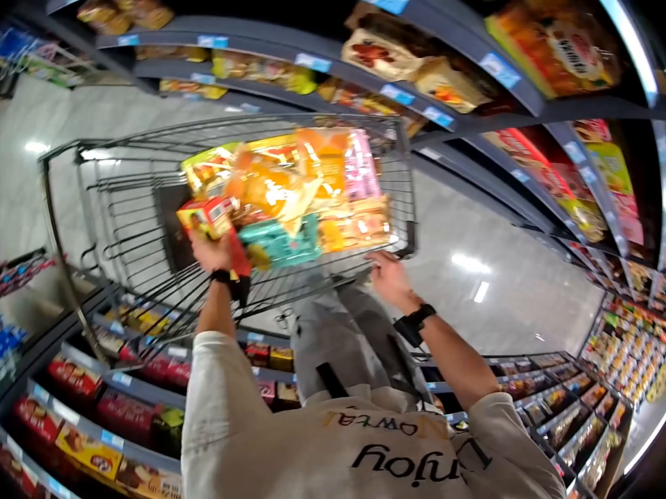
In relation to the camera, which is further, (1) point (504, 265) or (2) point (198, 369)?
(1) point (504, 265)

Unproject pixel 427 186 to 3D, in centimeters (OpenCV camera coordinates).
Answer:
(49.8, -33.0, 124.4)

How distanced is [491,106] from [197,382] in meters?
0.828

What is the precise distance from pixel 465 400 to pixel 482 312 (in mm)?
1949

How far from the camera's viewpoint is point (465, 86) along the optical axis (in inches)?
17.39

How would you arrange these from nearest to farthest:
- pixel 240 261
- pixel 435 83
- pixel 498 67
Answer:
pixel 498 67 → pixel 435 83 → pixel 240 261

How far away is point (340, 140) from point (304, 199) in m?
0.171

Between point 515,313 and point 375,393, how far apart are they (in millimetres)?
2413

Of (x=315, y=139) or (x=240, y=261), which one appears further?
(x=240, y=261)

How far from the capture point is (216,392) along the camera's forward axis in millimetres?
261

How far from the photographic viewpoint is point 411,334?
1.502 ft

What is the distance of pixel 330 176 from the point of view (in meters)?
0.573

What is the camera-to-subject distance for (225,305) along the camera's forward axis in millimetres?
439

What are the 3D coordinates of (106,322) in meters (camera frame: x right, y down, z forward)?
(-1.038, 0.345, 0.792)

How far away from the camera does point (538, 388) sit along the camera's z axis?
1.326 m

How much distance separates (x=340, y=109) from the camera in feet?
2.622

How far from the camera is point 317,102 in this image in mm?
782

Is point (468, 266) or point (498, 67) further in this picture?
point (468, 266)

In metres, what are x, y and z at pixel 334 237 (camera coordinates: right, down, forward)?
(0.005, -0.032, 0.697)

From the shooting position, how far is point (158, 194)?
1.669ft

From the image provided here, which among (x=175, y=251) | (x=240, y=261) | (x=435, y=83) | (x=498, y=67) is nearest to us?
(x=498, y=67)

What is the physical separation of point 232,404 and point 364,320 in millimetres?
659

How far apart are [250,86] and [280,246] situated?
1.927 ft
